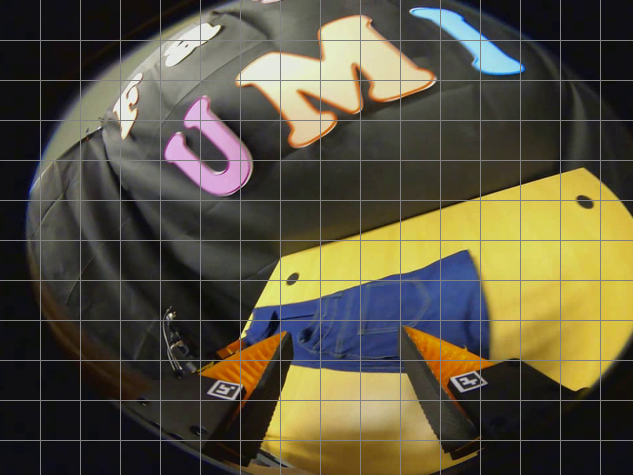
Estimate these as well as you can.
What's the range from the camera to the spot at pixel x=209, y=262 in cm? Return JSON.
{"answer_cm": 81.7}
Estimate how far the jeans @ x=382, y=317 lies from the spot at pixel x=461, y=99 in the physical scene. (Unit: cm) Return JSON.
{"answer_cm": 53.3}
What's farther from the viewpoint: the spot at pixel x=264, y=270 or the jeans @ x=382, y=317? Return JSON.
{"answer": "spot at pixel x=264, y=270"}
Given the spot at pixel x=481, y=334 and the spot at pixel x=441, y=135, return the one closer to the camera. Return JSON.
{"answer": "spot at pixel x=481, y=334"}
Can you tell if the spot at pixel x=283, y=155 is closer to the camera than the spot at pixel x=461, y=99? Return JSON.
{"answer": false}
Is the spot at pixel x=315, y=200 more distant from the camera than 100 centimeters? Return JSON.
{"answer": false}
